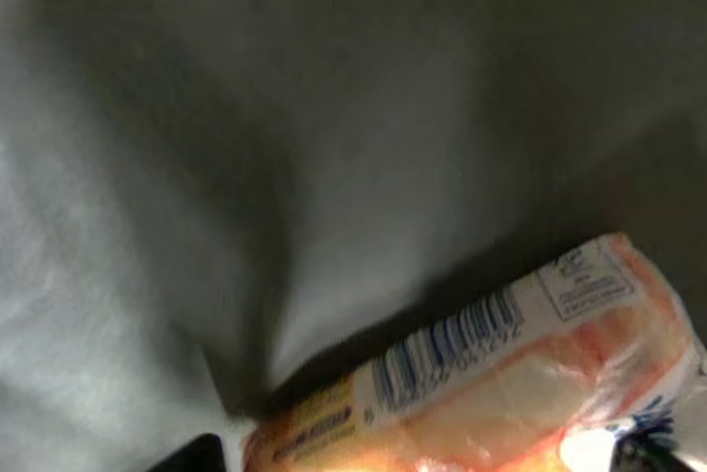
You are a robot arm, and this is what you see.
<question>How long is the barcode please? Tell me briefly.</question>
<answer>End to end, the barcode spans about 25 millimeters.</answer>
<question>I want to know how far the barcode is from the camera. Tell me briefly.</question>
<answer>The camera sees the barcode at a depth of 87 millimeters.</answer>
